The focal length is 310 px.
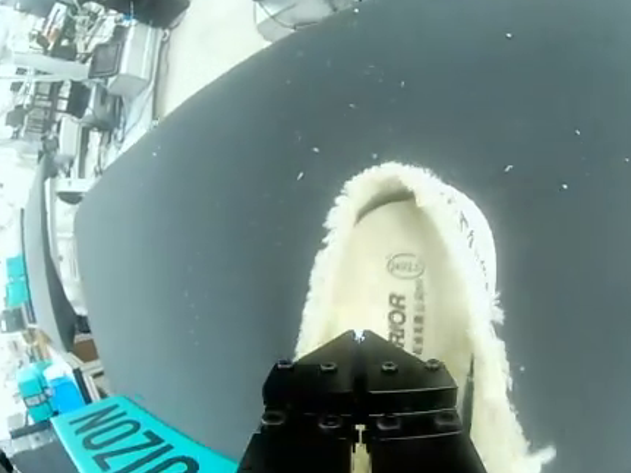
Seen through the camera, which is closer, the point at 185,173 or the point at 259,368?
the point at 259,368

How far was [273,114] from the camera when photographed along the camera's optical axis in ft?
0.648

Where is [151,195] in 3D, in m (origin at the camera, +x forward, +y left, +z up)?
(0.280, 0.168, 0.039)

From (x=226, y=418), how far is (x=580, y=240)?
1.030ft

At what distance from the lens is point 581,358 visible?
0.363 feet

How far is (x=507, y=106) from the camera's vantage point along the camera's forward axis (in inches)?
4.93

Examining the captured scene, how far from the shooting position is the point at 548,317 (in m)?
0.122

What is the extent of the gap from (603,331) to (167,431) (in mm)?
455

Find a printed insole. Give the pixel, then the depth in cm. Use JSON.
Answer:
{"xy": [409, 302], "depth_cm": 12.7}

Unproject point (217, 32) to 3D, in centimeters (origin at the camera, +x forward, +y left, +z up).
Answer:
(127.9, 54.5, 102.0)

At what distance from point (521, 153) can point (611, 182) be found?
0.175 ft

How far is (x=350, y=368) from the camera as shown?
0.091 m

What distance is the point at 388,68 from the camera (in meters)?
0.156

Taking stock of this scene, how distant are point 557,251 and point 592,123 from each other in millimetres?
71

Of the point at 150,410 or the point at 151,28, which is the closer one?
the point at 150,410

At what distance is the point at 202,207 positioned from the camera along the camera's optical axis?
23.7cm

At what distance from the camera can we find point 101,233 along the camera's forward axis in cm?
36.5
